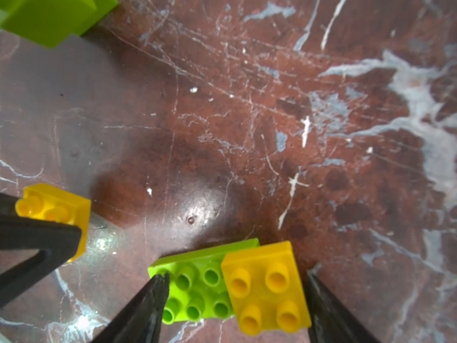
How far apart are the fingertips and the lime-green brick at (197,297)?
I'd put it at 2.0 cm.
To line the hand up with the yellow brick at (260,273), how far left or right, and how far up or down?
Just 1.1 cm right and 1.6 cm up.
